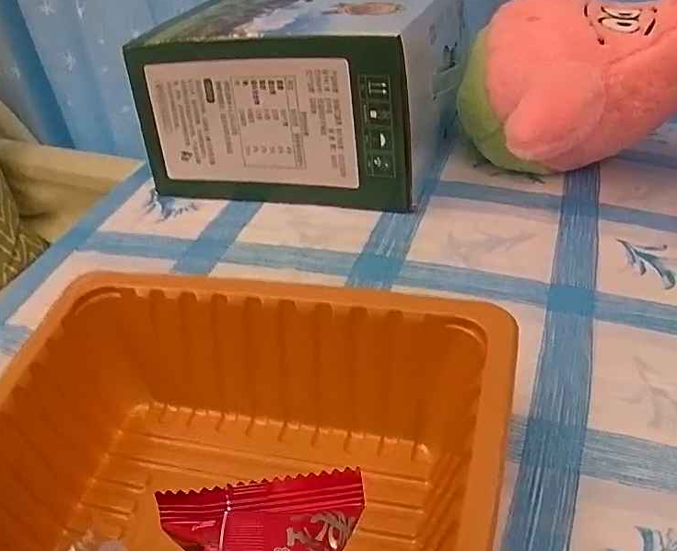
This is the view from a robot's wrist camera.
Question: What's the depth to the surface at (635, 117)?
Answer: around 45.7cm

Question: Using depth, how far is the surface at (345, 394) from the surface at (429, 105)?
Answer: around 24.9cm

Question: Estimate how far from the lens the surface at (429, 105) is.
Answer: around 47.8cm

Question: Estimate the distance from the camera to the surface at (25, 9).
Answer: around 111.4cm

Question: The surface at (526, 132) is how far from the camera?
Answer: around 43.1cm

